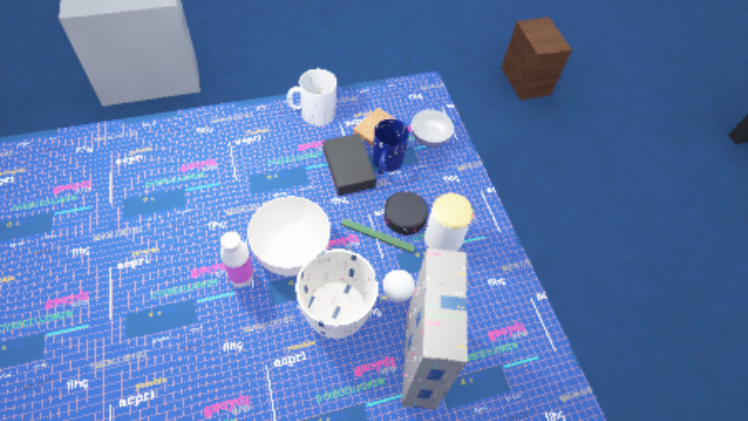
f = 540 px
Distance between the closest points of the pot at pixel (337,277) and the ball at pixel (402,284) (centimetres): 2.7
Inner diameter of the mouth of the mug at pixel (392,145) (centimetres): 7.0
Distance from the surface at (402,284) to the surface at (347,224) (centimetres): 18.0
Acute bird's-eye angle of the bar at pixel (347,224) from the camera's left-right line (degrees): 23
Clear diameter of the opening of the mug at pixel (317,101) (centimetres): 7.5
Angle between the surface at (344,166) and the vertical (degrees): 90
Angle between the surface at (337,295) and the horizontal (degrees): 0
